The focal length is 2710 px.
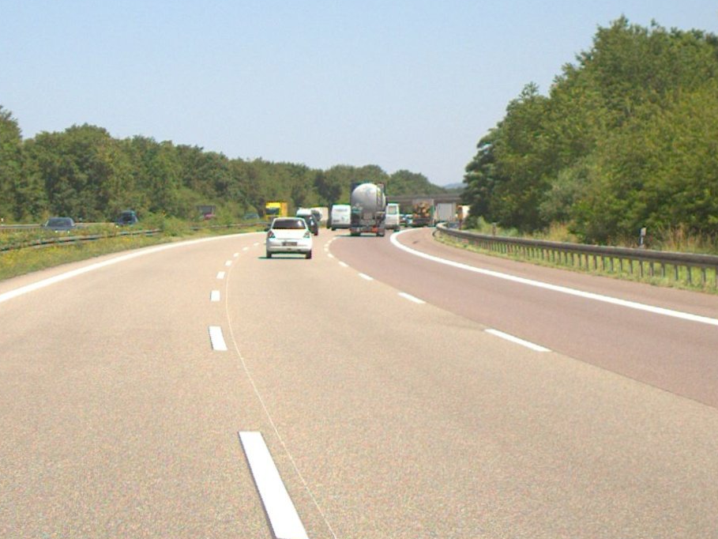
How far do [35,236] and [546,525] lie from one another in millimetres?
66401

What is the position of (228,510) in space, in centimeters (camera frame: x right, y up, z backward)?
(-69, -126, -1424)

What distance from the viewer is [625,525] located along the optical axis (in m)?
13.9

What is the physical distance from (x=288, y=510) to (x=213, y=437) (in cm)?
465

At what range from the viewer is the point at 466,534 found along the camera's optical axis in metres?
13.4

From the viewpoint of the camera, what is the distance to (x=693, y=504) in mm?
15060

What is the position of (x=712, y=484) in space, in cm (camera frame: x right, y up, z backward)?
(211, -128, -1634)

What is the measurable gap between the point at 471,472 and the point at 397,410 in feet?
16.7

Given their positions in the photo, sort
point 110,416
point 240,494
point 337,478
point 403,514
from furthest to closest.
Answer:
point 110,416 > point 337,478 > point 240,494 > point 403,514

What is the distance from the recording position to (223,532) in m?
13.2

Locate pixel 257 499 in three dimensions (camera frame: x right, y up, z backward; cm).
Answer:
(-56, -126, -1493)

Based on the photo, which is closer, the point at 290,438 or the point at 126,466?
the point at 126,466

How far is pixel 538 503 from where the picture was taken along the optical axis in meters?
14.9

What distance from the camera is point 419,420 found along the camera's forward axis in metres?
20.7

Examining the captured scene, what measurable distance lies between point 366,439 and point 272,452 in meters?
1.55

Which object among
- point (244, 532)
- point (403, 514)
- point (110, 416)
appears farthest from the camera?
point (110, 416)

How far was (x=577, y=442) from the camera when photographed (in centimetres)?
1903

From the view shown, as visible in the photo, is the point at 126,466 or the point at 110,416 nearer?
the point at 126,466

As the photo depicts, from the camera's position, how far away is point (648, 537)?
44.2 ft

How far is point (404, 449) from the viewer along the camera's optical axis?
18.3 metres

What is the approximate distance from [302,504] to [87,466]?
249cm

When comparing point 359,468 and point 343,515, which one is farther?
point 359,468

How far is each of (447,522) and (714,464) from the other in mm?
3721
